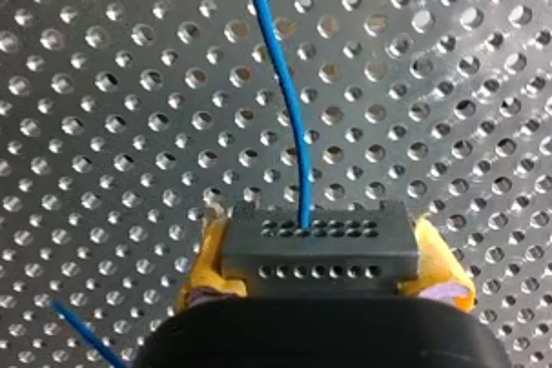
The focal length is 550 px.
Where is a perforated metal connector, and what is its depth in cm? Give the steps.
Pixel: (352, 255)
Edge pixels: (223, 249), (416, 249)
Apparent span = 416 - 223 = 193 px
Real span ~ 4.0 cm
Distance from the camera = focal length * real span / apparent span = 550 * 4.0 / 193 = 11.4 cm
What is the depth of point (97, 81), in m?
0.246
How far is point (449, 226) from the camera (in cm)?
27.7
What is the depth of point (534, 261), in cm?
28.2
